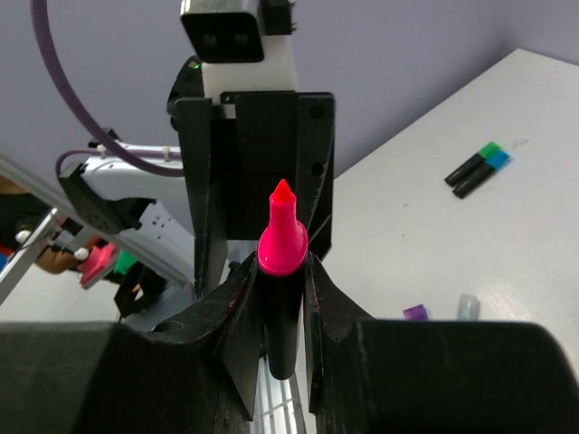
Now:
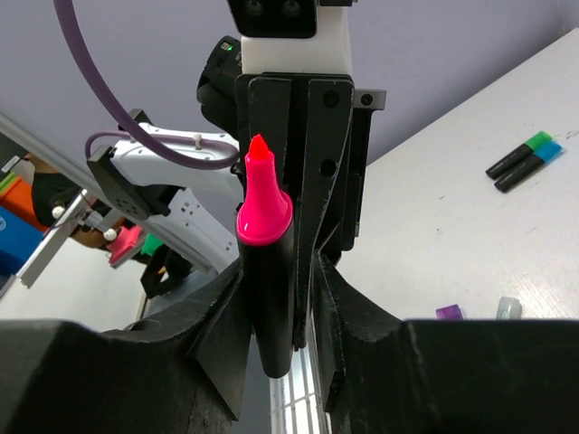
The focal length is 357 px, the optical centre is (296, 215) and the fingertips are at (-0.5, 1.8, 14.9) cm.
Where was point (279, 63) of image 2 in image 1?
[236, 84]
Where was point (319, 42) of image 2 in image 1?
[268, 64]
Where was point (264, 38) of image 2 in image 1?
[221, 63]
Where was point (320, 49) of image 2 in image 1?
[269, 70]
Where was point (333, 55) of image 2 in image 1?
[281, 75]
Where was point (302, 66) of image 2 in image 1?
[256, 85]
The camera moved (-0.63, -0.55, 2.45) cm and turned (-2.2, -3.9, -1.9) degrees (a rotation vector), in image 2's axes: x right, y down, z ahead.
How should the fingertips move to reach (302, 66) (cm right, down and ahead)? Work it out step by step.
Match in image 1: (256, 85)
Lens distortion: too large to triangulate
Estimated depth ≈ 18.9 cm
Right of the camera = (x - centre x) · depth / focal length = (302 - 296) · 18.9 / 357 = 0.3 cm
Down from the camera = (y - centre y) · depth / focal length = (66 - 215) · 18.9 / 357 = -7.9 cm
Offset = (right, down, depth) - fingertips = (0.3, -7.9, 18.9) - (-0.5, 1.8, 14.9) = (0.8, -9.7, 4.0) cm
Between the fingers? no
